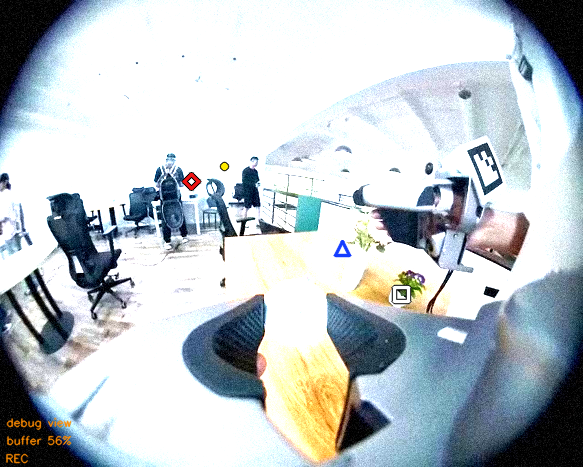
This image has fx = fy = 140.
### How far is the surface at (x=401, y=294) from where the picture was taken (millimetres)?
About 381 mm.

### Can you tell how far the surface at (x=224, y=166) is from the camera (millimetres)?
The camera is 3149 mm from the surface at (x=224, y=166).

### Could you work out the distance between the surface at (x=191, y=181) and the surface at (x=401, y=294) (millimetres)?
roughly 4105 mm

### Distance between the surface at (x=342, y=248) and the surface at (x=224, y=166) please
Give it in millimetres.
That's roughly 3564 mm.

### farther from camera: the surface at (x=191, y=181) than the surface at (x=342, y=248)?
Yes.

